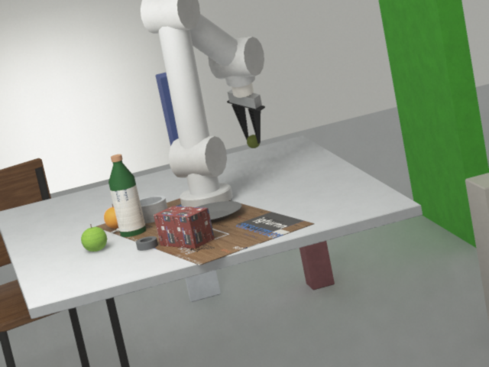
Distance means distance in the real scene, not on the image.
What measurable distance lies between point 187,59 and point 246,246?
0.617 m

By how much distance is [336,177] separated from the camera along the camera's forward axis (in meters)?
4.015

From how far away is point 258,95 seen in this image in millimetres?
4122

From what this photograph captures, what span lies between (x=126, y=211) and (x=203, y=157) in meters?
0.261

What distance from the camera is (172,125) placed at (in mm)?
6900

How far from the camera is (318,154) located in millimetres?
4311

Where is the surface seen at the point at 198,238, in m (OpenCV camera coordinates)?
(-0.114, 0.137, 3.611)

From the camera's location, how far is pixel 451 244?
5.999 meters

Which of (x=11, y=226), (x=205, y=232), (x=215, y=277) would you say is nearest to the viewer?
(x=205, y=232)

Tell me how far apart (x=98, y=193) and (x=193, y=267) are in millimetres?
958

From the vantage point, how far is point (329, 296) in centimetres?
567.6

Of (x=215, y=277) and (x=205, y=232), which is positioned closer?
(x=205, y=232)

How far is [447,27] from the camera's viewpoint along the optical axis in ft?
18.550

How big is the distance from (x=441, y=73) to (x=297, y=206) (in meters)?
2.128

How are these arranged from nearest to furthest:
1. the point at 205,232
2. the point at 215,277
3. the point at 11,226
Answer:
the point at 205,232
the point at 11,226
the point at 215,277

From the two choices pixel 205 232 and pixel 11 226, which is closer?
pixel 205 232

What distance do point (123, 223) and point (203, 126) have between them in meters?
0.349

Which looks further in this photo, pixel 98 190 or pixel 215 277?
pixel 215 277

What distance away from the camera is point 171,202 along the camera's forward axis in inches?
160.96

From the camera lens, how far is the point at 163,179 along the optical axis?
439.0 cm

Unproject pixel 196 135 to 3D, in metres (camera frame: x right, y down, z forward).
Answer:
(-0.128, -0.128, 3.928)

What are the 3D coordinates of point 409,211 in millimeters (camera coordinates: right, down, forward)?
(405, 69, 3594)

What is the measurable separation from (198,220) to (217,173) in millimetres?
365
